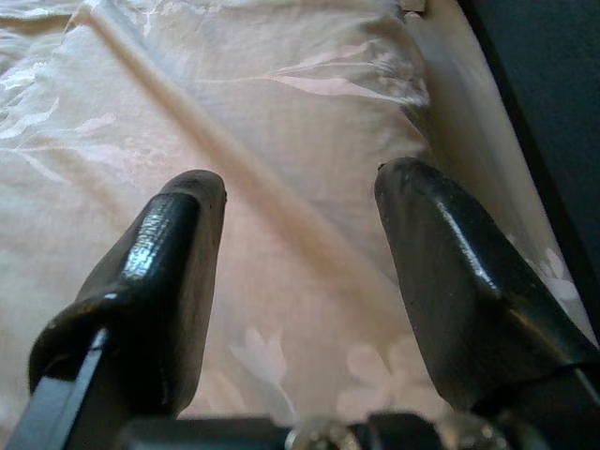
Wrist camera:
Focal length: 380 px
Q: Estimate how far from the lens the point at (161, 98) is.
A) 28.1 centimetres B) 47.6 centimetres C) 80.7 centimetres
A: A)
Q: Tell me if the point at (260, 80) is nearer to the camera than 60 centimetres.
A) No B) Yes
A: B)
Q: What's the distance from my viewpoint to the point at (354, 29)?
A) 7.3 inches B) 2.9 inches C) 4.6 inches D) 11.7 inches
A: D)
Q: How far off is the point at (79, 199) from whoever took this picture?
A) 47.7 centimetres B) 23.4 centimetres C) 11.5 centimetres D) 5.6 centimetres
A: B)
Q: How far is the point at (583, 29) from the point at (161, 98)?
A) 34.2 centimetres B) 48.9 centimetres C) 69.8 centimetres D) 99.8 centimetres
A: A)
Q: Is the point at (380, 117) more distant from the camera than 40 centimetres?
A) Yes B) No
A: B)
